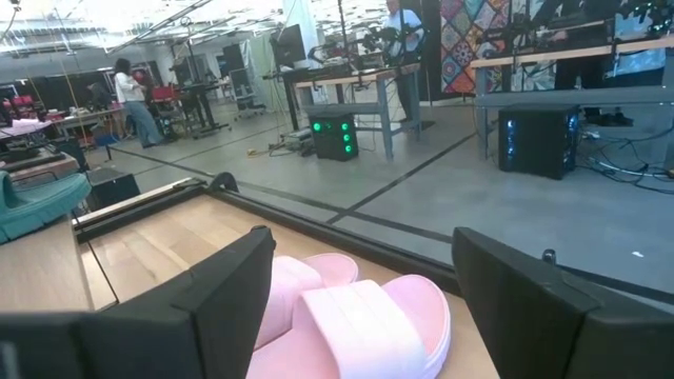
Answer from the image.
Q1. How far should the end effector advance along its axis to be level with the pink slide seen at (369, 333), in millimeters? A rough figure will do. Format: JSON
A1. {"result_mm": 97}

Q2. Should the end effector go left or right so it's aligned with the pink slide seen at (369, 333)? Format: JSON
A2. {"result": "right"}

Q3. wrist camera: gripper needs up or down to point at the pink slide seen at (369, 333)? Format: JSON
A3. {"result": "down"}

